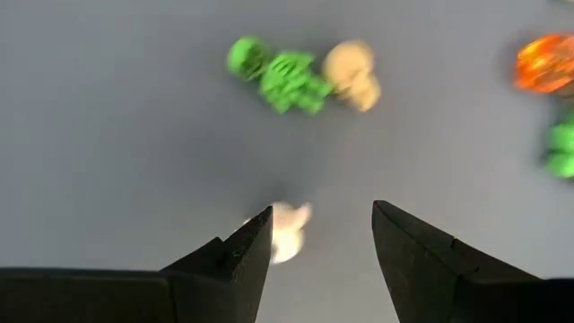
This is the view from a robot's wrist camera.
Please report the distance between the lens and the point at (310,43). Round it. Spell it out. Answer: ten centimetres
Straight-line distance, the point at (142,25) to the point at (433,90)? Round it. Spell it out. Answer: eleven centimetres
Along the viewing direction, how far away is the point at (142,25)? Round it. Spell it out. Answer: nine centimetres
